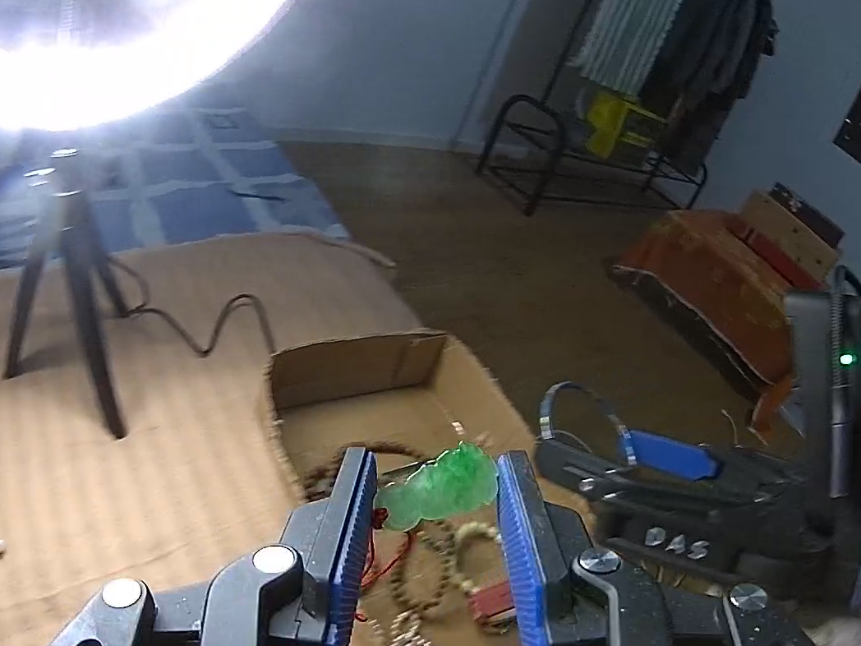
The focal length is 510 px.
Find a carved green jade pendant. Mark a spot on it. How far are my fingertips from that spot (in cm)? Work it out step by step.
Where the fingertips would meet: at (430, 467), depth ≈ 13.1 cm
Carved green jade pendant: at (437, 490), depth ≈ 11.6 cm
Ahead = object depth - fingertip depth = 11.6 - 13.1 = -1.5 cm
Right of the fingertips ≈ 0.2 cm
Down from the fingertips ≈ 0.2 cm
Straight-line distance = √(ahead² + right² + down²) = √((-1.5)² + 0.2² + 0.2²) = 1.5 cm
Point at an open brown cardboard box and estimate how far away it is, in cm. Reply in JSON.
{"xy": [347, 362], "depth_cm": 38.7}
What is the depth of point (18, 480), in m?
0.252
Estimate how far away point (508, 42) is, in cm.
184.0
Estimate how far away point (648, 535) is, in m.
0.147
